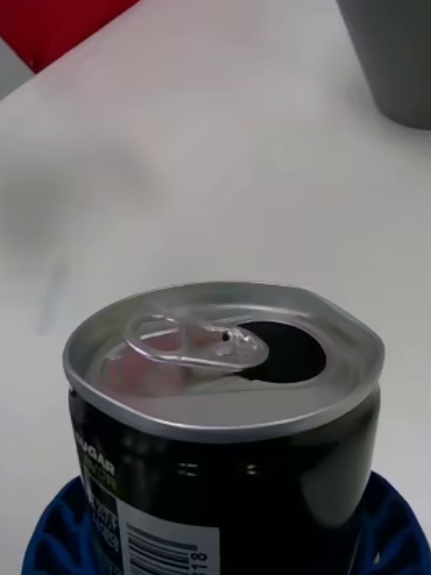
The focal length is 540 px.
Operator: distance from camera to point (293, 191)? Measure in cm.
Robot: ~43.5 centimeters.
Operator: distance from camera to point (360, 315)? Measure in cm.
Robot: ~33.6 centimeters.
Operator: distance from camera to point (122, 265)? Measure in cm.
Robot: ~46.6 centimeters.
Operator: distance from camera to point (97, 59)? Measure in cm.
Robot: ~78.9 centimeters.
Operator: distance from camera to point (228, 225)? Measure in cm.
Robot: ~44.0 centimeters.
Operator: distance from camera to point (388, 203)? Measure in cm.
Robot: ~38.5 centimeters.
